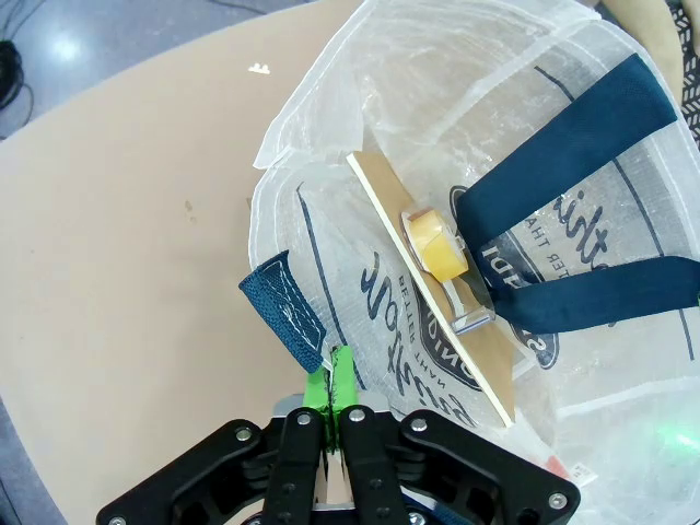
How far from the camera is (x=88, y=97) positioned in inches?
12.96

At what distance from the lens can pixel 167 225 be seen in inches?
13.42

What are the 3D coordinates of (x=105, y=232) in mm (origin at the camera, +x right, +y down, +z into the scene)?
(-237, -35, 334)

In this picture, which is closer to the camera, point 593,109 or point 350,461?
point 350,461

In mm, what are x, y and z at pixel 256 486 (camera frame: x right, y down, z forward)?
(-26, 61, 98)

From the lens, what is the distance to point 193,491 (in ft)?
0.26

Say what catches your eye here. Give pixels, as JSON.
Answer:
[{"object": "brown card", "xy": [489, 357]}]

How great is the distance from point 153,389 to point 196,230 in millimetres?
160

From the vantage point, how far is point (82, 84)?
3.845ft

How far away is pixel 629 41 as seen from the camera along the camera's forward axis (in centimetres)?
11.8

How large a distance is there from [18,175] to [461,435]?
0.48 m

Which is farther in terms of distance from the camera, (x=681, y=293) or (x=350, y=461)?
(x=681, y=293)

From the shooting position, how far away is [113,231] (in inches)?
13.19

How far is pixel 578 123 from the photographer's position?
0.515 feet

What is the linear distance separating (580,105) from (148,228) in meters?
0.35

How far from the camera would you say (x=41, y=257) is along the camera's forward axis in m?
0.33

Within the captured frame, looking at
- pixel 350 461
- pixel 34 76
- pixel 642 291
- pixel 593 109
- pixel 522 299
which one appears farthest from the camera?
pixel 34 76

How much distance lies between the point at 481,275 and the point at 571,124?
112 millimetres
